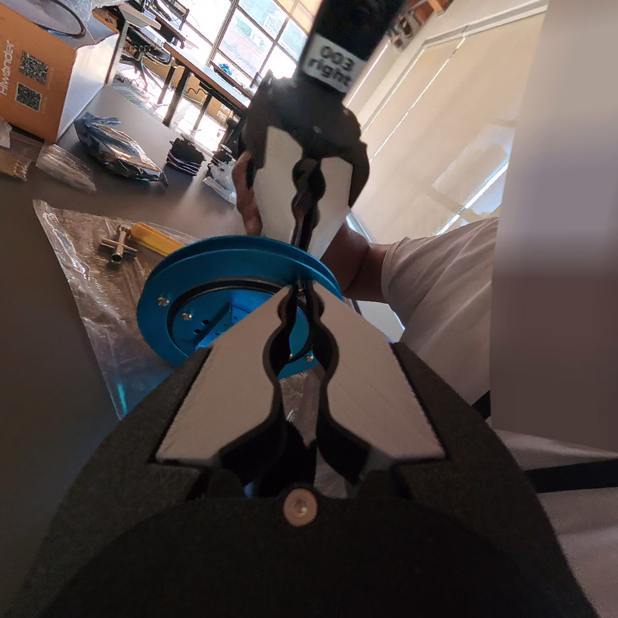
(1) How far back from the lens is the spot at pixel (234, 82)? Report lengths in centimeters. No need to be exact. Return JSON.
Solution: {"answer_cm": 316}
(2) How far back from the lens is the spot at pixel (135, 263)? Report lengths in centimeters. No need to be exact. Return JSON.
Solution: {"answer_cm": 25}
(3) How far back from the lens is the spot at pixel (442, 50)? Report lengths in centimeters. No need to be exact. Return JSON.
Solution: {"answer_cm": 388}
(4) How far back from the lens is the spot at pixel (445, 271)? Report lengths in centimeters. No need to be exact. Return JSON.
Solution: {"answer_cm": 37}
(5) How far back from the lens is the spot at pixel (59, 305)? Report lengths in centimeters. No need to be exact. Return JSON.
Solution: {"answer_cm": 18}
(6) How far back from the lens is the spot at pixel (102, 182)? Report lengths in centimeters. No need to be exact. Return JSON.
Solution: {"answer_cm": 30}
